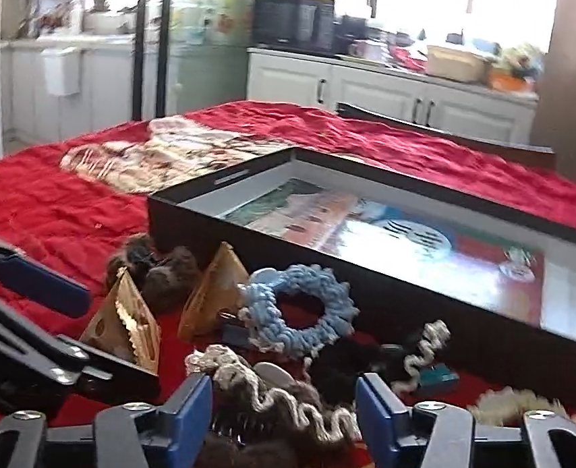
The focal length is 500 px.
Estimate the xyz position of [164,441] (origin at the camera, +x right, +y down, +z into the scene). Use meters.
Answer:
(-0.024, 0.039, 0.088)

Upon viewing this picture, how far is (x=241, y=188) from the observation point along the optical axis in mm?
460

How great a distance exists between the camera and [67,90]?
281.5 centimetres

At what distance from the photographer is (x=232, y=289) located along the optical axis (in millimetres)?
274

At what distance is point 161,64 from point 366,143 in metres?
1.586

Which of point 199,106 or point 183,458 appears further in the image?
point 199,106

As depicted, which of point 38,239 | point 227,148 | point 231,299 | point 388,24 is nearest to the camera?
point 231,299

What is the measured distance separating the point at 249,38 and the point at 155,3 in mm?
636

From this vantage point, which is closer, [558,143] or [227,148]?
[227,148]

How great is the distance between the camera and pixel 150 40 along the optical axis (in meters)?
2.028

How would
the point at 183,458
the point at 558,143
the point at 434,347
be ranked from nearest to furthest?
the point at 183,458
the point at 434,347
the point at 558,143

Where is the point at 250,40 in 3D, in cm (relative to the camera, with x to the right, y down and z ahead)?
(-18.6, -97.8, 240.1)

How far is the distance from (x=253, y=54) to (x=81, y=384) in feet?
7.759

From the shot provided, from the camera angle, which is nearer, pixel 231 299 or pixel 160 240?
pixel 231 299

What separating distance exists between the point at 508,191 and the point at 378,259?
32.5 cm

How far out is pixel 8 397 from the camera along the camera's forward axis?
5.02 inches

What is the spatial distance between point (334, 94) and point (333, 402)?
6.767 feet

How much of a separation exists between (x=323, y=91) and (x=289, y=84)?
0.607 ft

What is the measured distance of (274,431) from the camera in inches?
7.25

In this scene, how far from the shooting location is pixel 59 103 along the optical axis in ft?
9.841

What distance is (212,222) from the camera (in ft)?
1.106

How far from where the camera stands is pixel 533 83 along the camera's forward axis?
1.801m

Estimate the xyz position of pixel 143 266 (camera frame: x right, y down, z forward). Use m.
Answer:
(-0.089, 0.019, 0.300)
